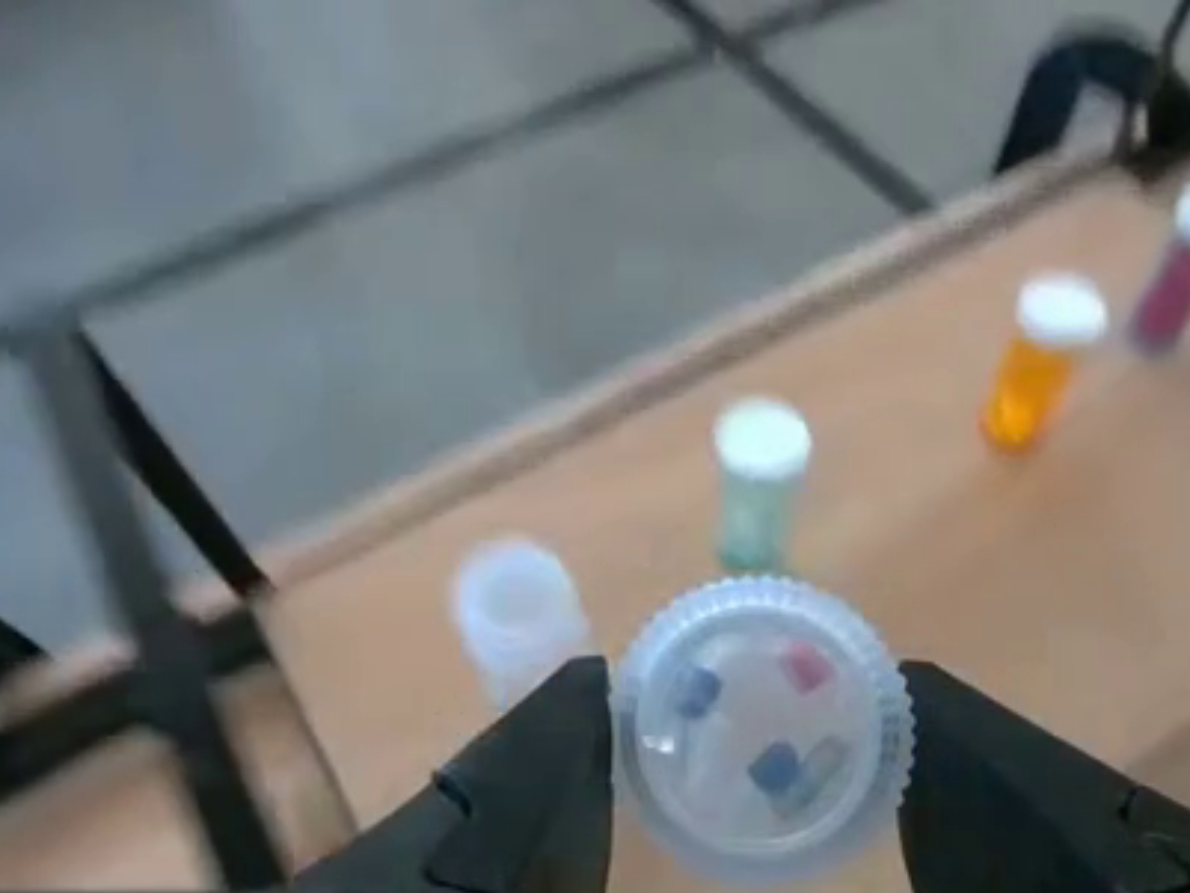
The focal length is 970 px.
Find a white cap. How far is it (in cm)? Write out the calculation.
Location: (1060, 301)
Opposite edges: (1019, 311), (1105, 311)
Size in the image = 1105 − 1019 = 86 px
Real size ≈ 2.7 cm
Depth = focal length × real size ÷ size in the image = 970 × 2.7 ÷ 86 = 30.5 cm
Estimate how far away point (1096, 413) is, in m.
0.353
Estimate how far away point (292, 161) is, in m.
1.807
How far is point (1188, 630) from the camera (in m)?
0.305
